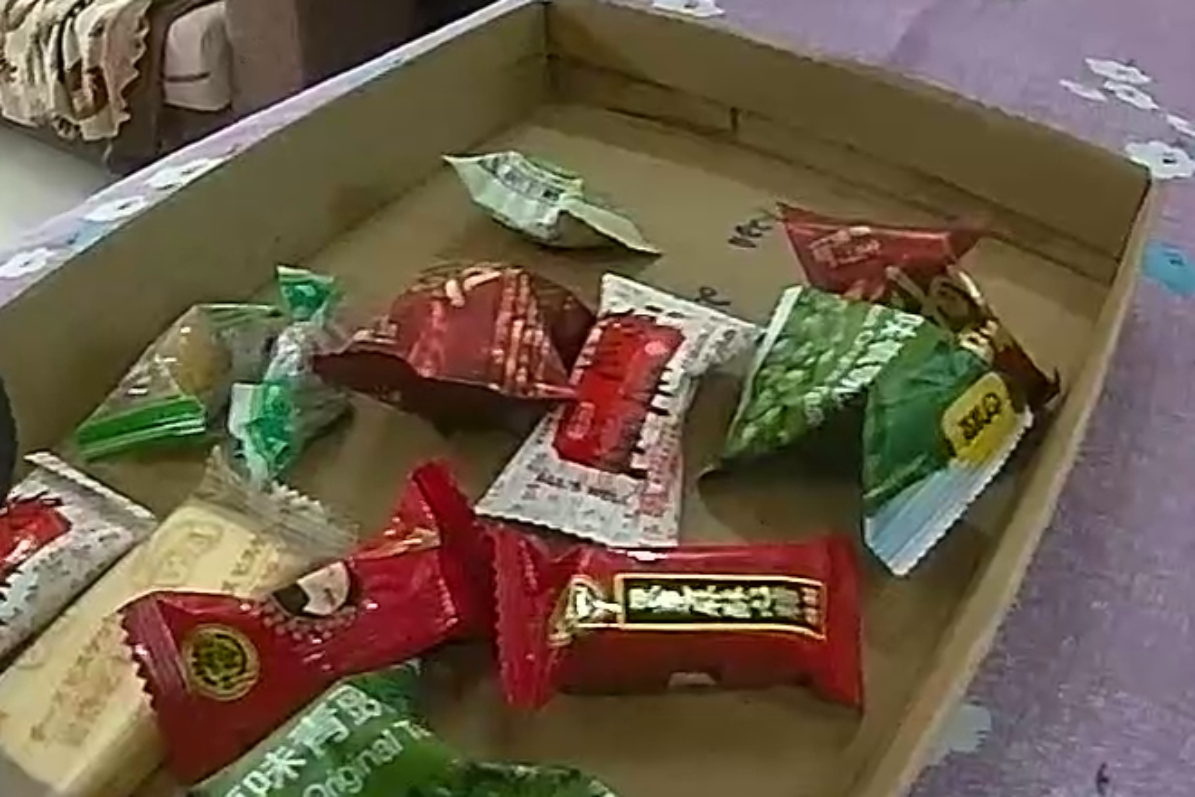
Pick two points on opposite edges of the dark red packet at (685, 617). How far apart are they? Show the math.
Physical size ≈ 6.4 cm
Edges: (497, 616), (857, 618)
Apparent size = √((857 − 497)² + (618 − 616)²) = 360 px
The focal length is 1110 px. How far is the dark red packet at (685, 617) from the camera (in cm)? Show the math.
Depth = focal length × physical size / apparent size = 1110 × 6.4 / 360 = 19.7 cm
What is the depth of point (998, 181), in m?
0.28
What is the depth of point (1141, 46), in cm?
40.1
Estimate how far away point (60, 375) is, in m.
0.24
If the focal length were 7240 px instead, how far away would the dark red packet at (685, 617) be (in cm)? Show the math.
Depth = focal length × physical size / apparent size = 7240 × 6.4 / 360 = 128.7 cm
